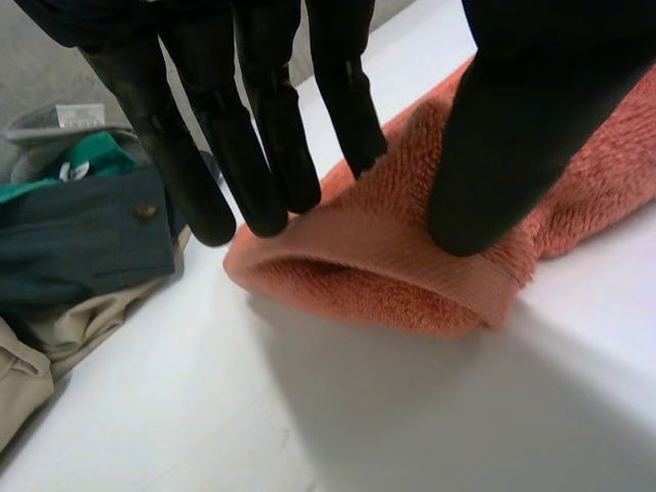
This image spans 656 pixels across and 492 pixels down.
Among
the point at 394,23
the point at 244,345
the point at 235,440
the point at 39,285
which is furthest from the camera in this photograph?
the point at 394,23

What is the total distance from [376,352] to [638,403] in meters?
0.082

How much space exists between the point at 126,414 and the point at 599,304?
0.222m

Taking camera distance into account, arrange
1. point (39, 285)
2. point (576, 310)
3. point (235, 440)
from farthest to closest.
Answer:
1. point (39, 285)
2. point (235, 440)
3. point (576, 310)

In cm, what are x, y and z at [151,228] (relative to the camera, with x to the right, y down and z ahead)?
(-13.9, -1.7, 31.3)

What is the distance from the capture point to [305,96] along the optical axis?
55.8 cm

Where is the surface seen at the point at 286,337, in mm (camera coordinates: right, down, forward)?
(-20, 42, 191)

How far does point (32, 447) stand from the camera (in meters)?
0.232

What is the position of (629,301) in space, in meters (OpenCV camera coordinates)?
(0.093, 0.016, 0.123)

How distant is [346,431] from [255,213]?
0.264 ft

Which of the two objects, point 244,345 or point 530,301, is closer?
point 530,301

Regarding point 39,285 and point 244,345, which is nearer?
point 244,345

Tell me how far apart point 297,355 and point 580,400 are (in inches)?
4.24

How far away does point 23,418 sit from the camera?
9.32 inches

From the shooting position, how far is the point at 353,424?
13.9 centimetres

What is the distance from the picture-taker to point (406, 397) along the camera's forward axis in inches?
5.38

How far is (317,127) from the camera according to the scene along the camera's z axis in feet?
1.349

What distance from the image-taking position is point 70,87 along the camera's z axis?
0.547 metres

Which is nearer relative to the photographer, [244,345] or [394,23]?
[244,345]

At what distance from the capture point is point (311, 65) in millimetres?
655

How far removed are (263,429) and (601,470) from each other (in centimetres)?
11.1

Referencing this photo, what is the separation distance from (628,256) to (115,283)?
0.290 metres

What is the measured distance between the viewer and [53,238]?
0.293m
